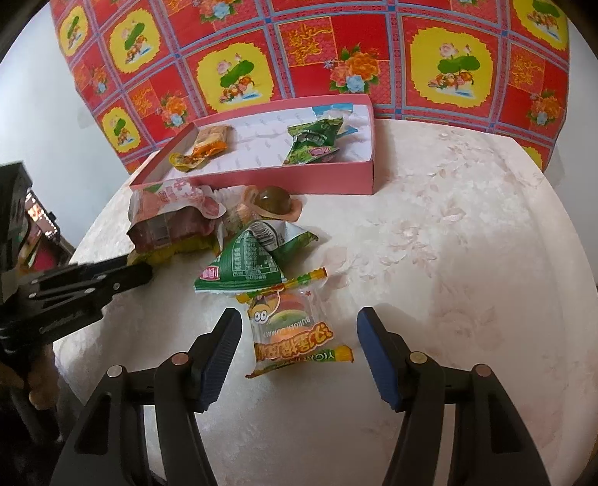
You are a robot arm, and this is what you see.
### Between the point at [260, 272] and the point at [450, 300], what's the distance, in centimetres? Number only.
11.3

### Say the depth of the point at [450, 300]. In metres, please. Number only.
0.117

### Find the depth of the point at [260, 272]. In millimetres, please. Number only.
127

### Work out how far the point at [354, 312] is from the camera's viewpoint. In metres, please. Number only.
0.128

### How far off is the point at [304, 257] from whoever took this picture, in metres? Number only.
0.158

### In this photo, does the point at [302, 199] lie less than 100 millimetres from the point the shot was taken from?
No

